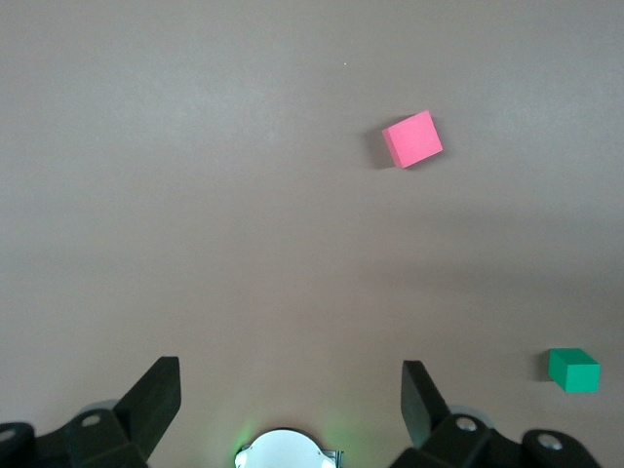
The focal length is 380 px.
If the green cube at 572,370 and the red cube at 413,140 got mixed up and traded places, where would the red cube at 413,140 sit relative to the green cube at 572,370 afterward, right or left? right
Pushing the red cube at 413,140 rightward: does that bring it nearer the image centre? no
